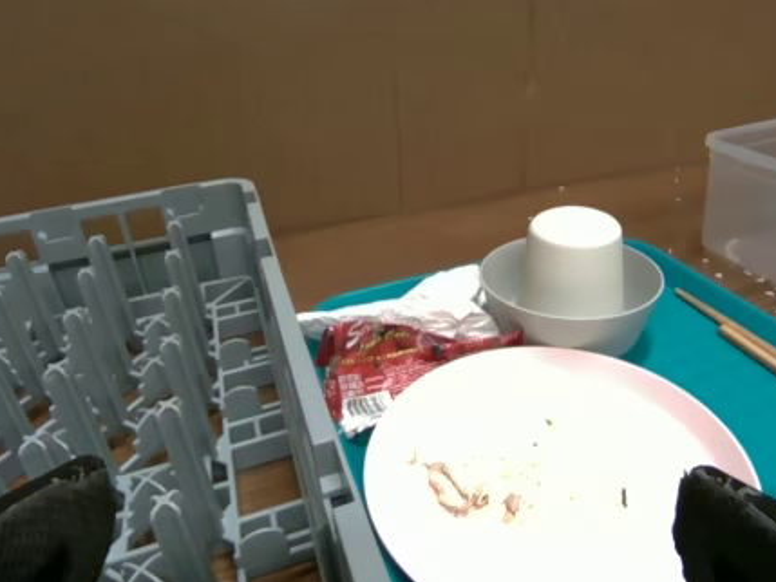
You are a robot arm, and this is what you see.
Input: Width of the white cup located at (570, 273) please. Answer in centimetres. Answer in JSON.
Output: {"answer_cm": 5.8}
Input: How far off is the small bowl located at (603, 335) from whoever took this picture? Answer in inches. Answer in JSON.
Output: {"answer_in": 13.9}
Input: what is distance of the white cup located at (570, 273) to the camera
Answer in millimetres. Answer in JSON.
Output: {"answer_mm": 361}
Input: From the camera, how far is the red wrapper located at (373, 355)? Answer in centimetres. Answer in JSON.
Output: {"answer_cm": 35.7}
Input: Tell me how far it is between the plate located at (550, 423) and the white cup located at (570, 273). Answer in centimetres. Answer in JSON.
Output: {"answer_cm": 9.3}
